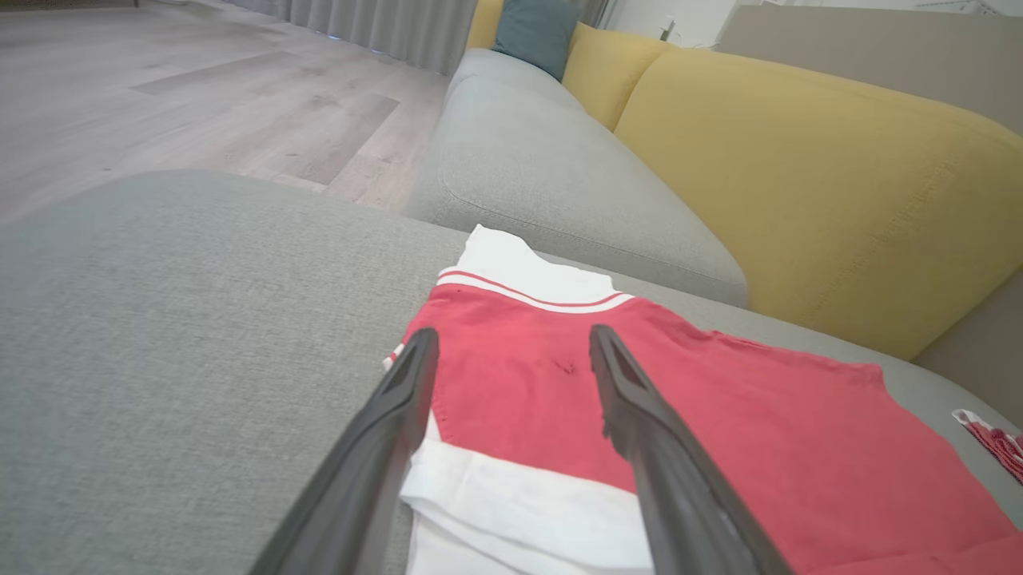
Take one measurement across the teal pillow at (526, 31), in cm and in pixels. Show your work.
Real size ≈ 43.0 cm
Edges: (499, 24), (568, 42)
Apparent size = sqrt((568 - 499)^2 + (42 - 24)^2) = 71 px
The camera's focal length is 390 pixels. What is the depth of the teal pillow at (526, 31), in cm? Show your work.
Depth = focal length * real size / apparent size = 390 * 43.0 / 71 = 236.2 cm
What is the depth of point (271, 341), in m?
0.189
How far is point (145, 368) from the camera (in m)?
0.159
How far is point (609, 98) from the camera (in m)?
1.573
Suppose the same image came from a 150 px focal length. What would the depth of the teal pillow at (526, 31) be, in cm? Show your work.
Depth = focal length * real size / apparent size = 150 * 43.0 / 71 = 90.8 cm
